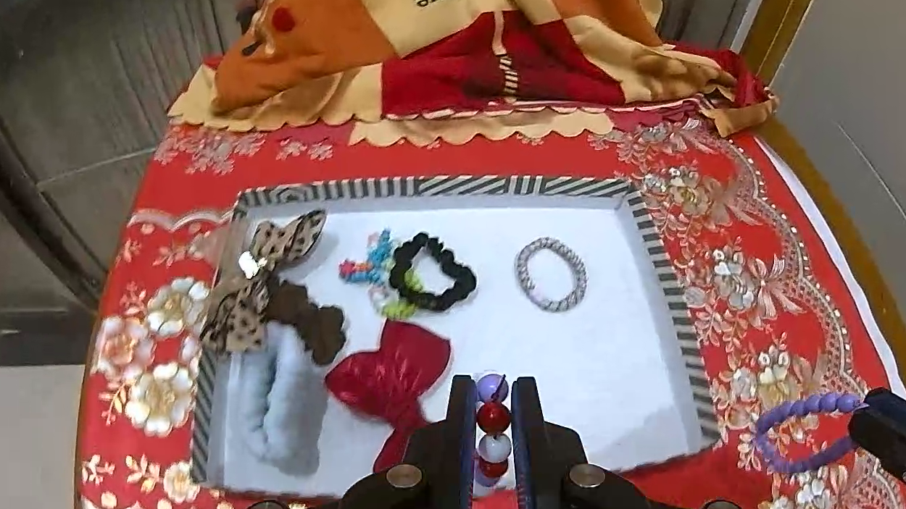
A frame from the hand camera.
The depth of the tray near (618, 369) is 0.308 m.
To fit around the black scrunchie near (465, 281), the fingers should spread 0.060 m.
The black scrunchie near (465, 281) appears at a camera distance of 0.317 m.
